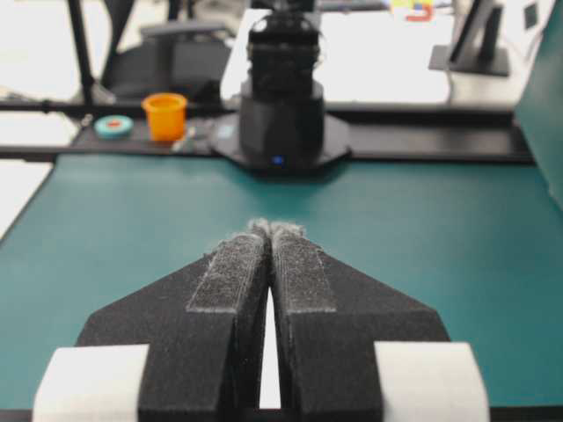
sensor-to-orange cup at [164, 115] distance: 31.6 in.
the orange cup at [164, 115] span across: 2.2 in.
